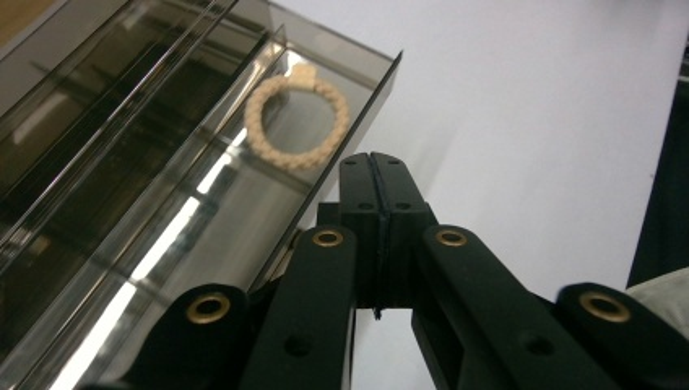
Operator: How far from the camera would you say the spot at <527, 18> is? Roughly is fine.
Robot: 31 cm
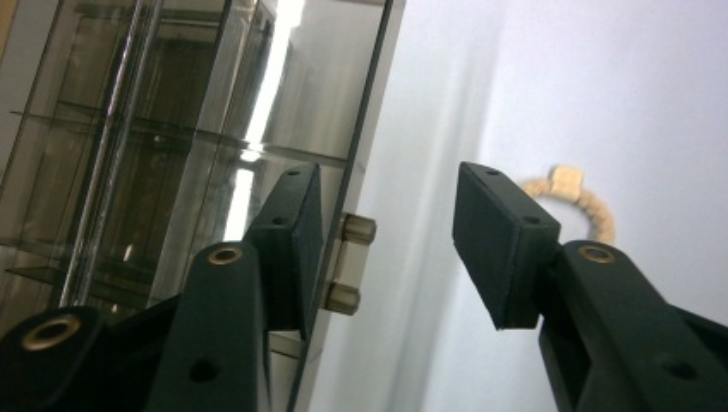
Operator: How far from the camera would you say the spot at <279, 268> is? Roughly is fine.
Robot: 7 cm
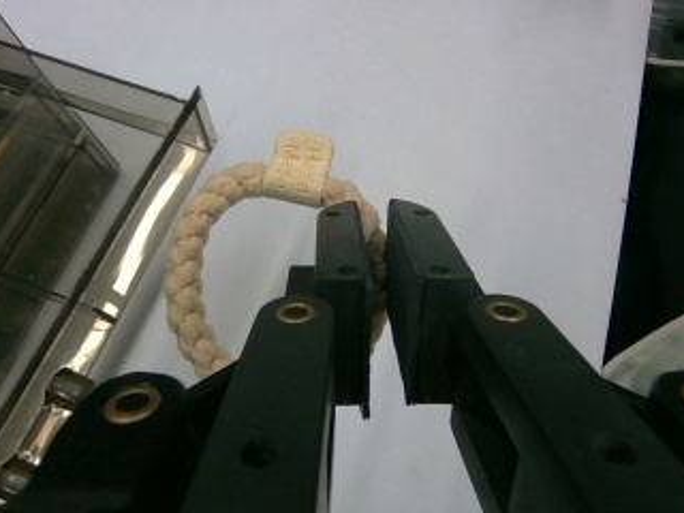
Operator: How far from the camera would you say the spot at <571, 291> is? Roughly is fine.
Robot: 22 cm
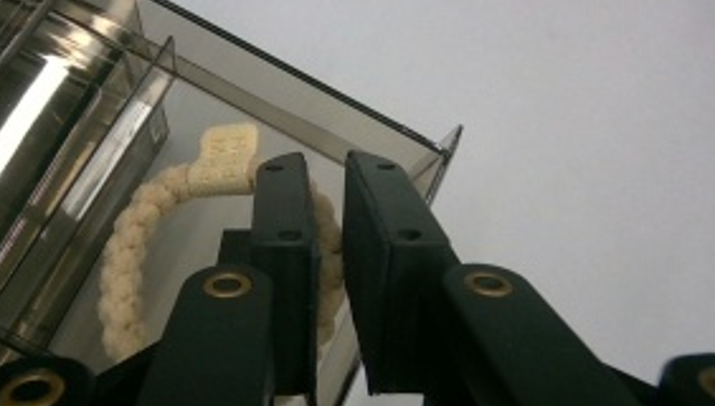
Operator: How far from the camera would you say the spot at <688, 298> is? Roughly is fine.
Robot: 23 cm
